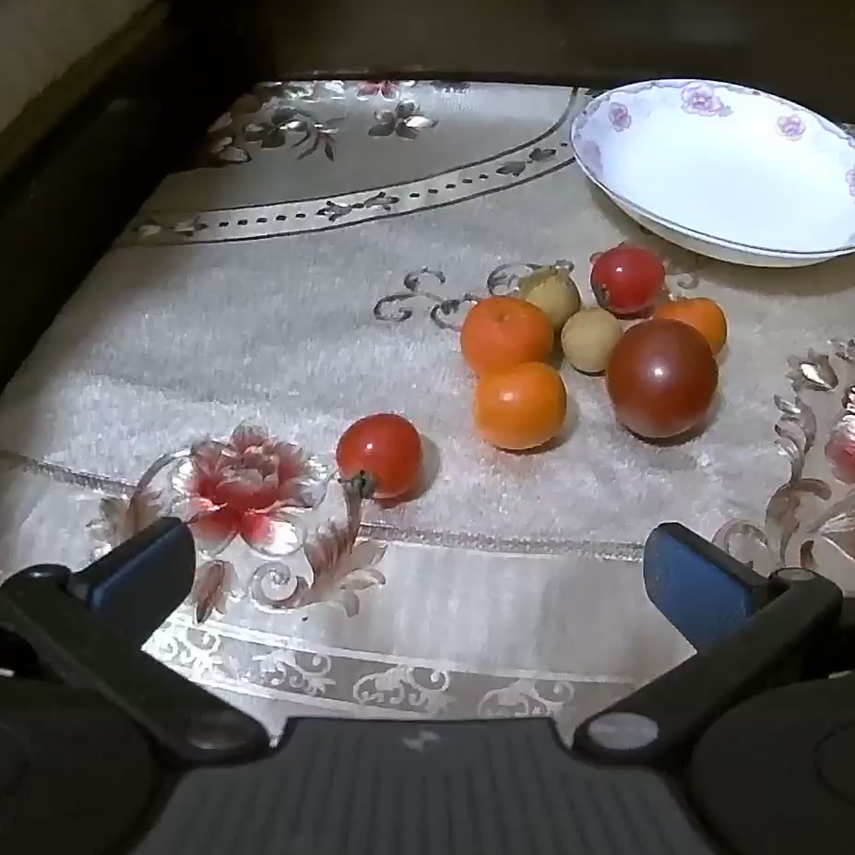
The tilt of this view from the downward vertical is 39 deg.
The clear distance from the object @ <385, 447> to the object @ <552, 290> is 7.9cm.
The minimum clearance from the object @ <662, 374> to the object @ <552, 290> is 3.8cm.
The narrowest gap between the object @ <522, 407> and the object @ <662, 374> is 1.6cm.
